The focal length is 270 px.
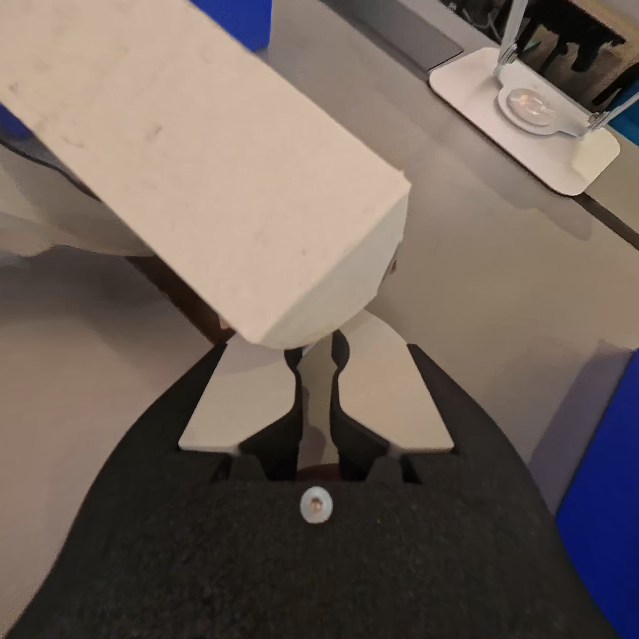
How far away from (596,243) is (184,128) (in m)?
0.39

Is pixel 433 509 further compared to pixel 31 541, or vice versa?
pixel 31 541

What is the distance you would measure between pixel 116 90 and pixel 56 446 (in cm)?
18.1

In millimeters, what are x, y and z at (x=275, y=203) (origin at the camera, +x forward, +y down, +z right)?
(60, -26, -10)

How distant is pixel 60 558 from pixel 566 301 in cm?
34.2

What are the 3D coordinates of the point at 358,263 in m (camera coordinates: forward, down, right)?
(0.065, -0.014, 0.010)

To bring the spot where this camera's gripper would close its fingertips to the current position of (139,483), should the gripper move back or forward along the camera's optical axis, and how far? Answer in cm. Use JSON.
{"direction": "back", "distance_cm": 8.8}

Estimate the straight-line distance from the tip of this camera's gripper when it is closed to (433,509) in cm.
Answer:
10.7

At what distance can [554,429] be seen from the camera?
203 mm

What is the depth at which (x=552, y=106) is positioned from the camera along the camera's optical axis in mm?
340

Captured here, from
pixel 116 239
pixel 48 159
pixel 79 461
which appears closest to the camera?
pixel 116 239

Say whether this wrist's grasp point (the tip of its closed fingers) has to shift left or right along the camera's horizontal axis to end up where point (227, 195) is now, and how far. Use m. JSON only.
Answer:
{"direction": "left", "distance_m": 0.020}

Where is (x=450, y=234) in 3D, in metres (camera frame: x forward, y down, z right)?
(0.252, -0.080, 0.123)

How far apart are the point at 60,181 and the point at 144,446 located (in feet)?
0.36

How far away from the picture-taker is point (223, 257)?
6.1 cm

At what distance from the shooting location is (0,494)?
13.9 cm

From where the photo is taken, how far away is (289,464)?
0.542ft

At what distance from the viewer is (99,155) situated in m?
0.07

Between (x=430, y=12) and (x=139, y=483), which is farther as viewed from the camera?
(x=430, y=12)

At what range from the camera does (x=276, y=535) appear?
4.5 cm

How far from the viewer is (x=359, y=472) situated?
17.0 cm

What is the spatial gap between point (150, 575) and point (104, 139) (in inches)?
3.56

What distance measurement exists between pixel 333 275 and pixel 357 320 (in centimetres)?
4.9

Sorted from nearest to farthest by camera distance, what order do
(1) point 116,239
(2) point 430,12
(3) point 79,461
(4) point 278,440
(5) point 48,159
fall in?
(4) point 278,440 < (1) point 116,239 < (3) point 79,461 < (5) point 48,159 < (2) point 430,12

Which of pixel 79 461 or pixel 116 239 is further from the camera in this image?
pixel 79 461

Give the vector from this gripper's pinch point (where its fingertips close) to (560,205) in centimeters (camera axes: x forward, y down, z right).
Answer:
(14.7, -11.3, 26.2)

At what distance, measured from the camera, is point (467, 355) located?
0.696 ft
